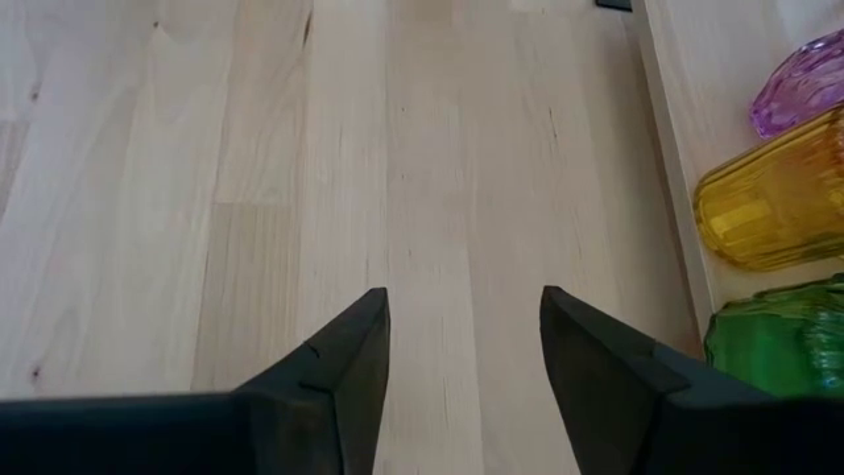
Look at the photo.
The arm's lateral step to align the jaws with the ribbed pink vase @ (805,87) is twenty centimetres right.
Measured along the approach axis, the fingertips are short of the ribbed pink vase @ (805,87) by fifteen centimetres.
